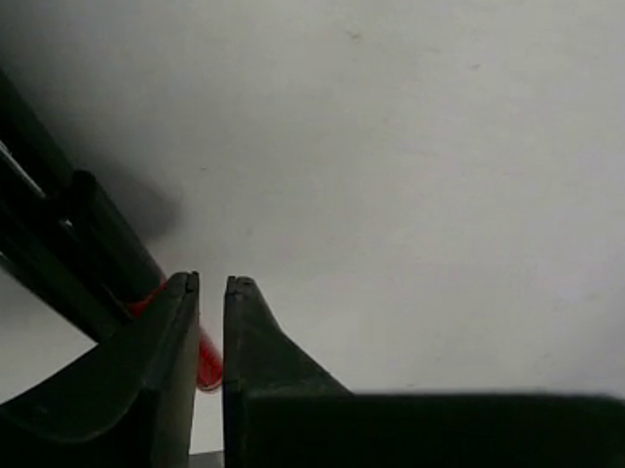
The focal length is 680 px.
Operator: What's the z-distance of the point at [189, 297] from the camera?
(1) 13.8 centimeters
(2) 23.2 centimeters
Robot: (1) 13.8 centimeters
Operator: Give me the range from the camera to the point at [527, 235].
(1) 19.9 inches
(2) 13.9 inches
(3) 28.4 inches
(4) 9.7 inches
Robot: (4) 9.7 inches
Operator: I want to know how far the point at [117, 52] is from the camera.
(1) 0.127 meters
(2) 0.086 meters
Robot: (1) 0.127 meters
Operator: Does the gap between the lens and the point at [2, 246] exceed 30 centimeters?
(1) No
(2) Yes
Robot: (1) No
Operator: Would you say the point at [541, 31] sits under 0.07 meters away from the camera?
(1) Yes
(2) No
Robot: (2) No
